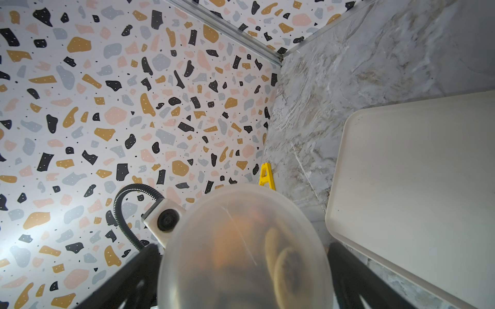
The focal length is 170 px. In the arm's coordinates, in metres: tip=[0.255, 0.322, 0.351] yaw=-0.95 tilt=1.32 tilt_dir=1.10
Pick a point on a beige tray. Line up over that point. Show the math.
Beige tray: pixel (411, 210)
Spot straight below the gripper: (460, 266)
Gap right in the image: about -0.021 m
Gap up in the image: about 0.073 m
Image right, in the arm's axes = (cos(yaw), sin(yaw)) = (cos(-0.95), sin(-0.95)) = (0.582, -0.813)
Image up, in the arm's axes = (-sin(yaw), cos(yaw)) = (0.813, 0.582)
Move = gap right * image right + gap up * image up = -0.021 * (0.582, -0.813) + 0.073 * (0.813, 0.582) = (0.047, 0.060) m
Target = tip + move = (0.255, 0.322) + (0.047, 0.060) = (0.302, 0.382) m
Distance to move = sqrt(0.047^2 + 0.060^2) = 0.076 m
Lined up before the move (within 0.02 m)? 0.076 >= 0.02, so no
